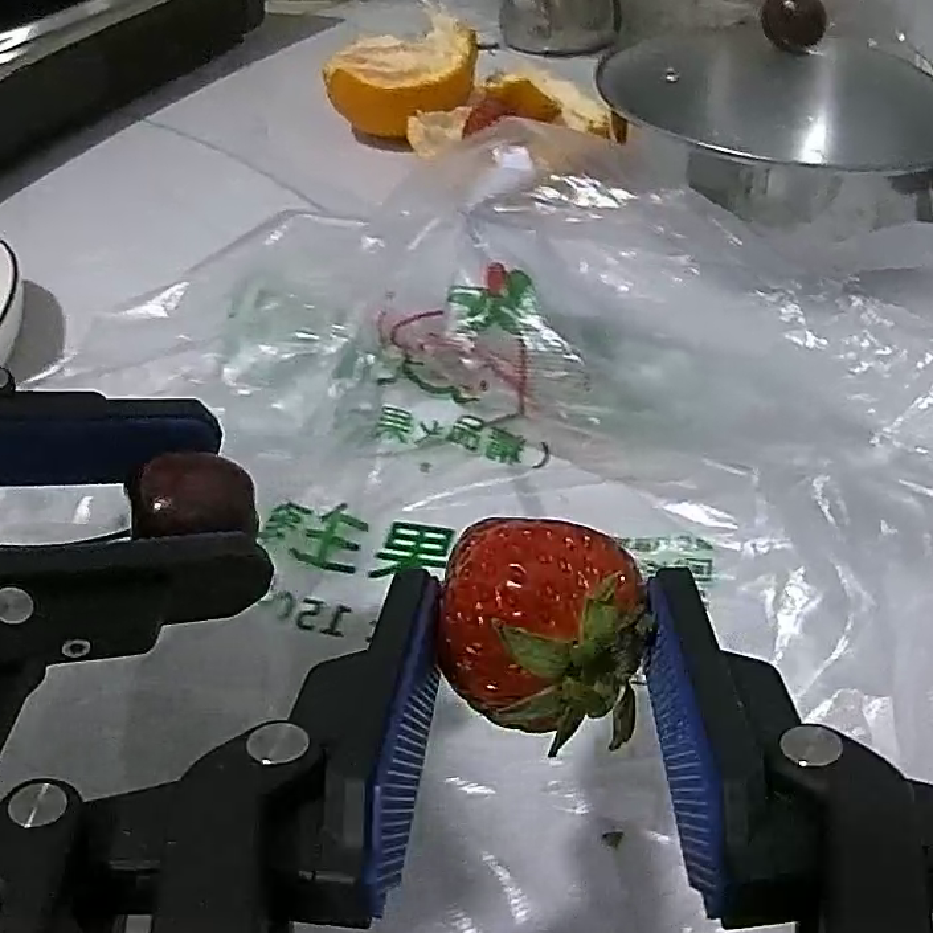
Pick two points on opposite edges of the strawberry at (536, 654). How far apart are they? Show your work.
Actual size ≈ 3.1 cm
Edge pixels: (520, 731), (566, 521)
Apparent size = √((566 − 520)² + (731 − 521)²) = 215 px
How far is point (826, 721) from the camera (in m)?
0.18
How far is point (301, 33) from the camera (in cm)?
62.5
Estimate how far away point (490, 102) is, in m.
0.38
